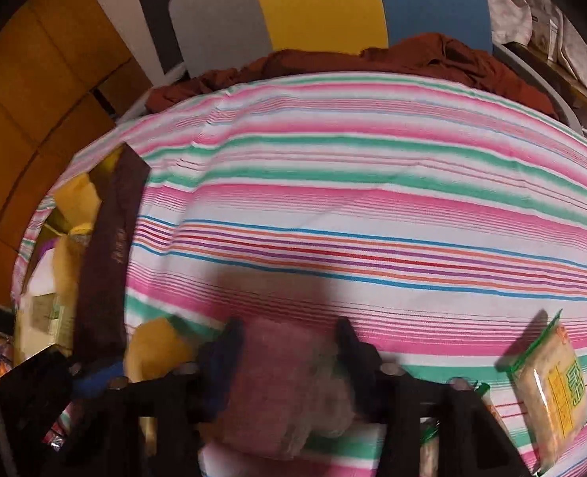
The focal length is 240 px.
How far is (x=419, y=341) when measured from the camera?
108 mm

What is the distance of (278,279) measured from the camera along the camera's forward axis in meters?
0.15

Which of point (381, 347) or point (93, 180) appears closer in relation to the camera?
point (381, 347)

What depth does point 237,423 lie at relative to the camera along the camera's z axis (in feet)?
0.30

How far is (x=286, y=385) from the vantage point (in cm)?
10.1

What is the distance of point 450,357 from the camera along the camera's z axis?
0.323 feet

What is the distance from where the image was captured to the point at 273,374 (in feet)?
0.34

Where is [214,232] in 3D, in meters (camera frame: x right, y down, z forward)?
(-0.060, -0.005, 0.179)

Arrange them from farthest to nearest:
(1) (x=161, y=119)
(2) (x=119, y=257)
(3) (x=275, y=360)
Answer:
(1) (x=161, y=119)
(2) (x=119, y=257)
(3) (x=275, y=360)

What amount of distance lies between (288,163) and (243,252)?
0.273 feet

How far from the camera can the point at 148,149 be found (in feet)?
0.99

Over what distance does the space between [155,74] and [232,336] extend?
1.21m

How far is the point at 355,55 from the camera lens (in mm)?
272

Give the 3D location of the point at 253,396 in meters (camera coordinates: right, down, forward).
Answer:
(-0.019, 0.076, 0.099)

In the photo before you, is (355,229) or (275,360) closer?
(275,360)

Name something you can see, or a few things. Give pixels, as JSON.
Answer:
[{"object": "sponge", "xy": [155, 349]}, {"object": "blurred pink see-through plastic holder", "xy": [277, 388]}, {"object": "snack packet", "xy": [550, 388]}]

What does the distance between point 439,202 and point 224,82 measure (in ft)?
1.33
